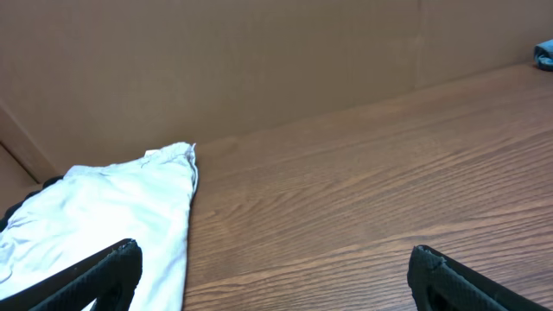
Give me the range from the camera to pixel <164, 31>. (in cm)
Approximately 49.7cm.
Which is at a greater distance from the camera, pixel <537, 245> or pixel <49, 103>?
Pixel <49, 103>.
What distance is pixel <386, 114> from the camera at in cm?
Approximately 55.2cm.
depth from camera for pixel <65, 266>
(in cm)
Approximately 31.3cm.
camera to pixel <513, 48> distance pls
(in cm)
Approximately 60.8cm.
